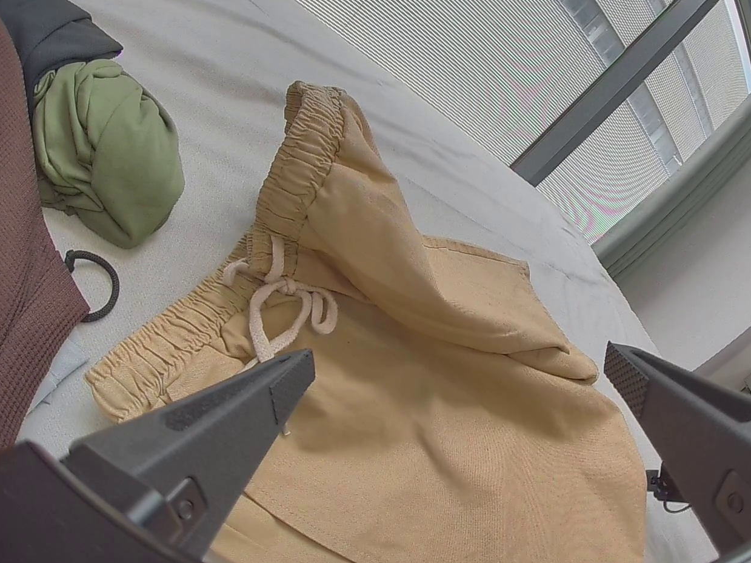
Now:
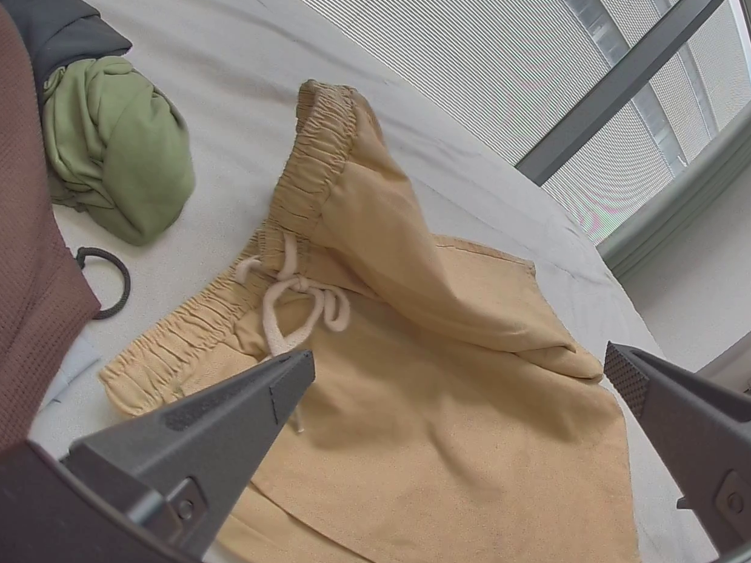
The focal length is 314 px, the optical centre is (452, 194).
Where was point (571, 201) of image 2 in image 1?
[566, 201]
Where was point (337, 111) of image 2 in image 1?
[324, 113]
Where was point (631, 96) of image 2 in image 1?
[627, 96]
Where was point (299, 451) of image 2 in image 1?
[285, 454]
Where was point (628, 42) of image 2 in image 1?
[624, 42]
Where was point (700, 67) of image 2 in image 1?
[696, 67]
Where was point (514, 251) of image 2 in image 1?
[508, 251]
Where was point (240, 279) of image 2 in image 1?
[228, 281]
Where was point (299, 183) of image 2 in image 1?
[285, 185]
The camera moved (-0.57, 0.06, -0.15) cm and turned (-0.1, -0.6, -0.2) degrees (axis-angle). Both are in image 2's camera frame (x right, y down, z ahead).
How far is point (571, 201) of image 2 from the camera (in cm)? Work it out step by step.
Same point in image 1: (566, 201)
Lens distortion: small
With the camera's turn undone = (566, 201) rotated by (0.1, 0.6, 0.2) degrees = (570, 201)
Shift in x = 570 - 571 = -1 px, too small to triangulate
Depth ≈ 161.8 cm
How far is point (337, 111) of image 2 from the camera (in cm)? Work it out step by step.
Same point in image 1: (324, 113)
Lens distortion: too large to triangulate
Depth ≈ 17.3 cm
